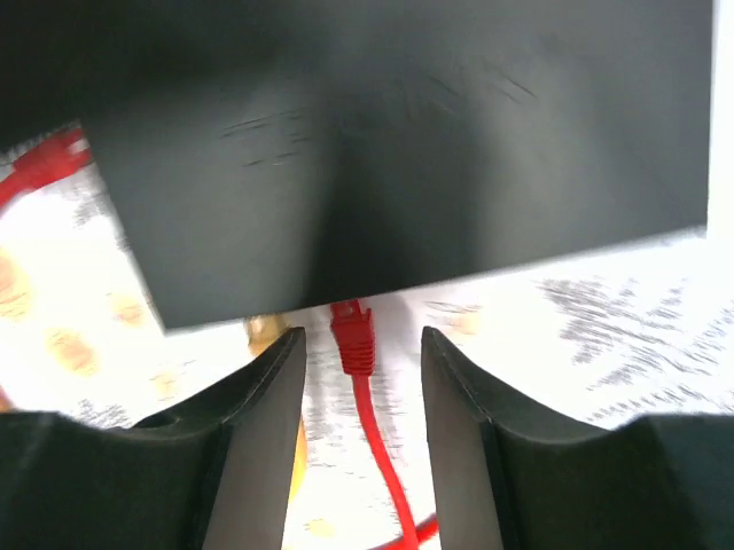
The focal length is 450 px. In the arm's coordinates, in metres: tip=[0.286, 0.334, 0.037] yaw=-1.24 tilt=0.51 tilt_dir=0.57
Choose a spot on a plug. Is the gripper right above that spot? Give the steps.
Plug: pixel (353, 342)
Where the gripper would land: (369, 316)
Error right in the picture ≈ -0.005 m
Error up in the picture ≈ -0.010 m
Picture right, in the arm's axes = (cos(yaw), sin(yaw)) = (cos(-1.24), sin(-1.24)) = (0.325, -0.946)
Picture up, in the arm's axes = (-sin(yaw), cos(yaw)) = (0.946, 0.325)
Move = error right × picture right + error up × picture up = -0.005 × (0.325, -0.946) + (-0.010) × (0.946, 0.325) = (-0.011, 0.001) m
Target = tip + move = (0.286, 0.334) + (-0.011, 0.001) = (0.275, 0.335) m
Length of the move = √((-0.011)² + 0.001²) = 0.011 m
Lined up (within 0.02 m)? 0.011 < 0.02, so yes
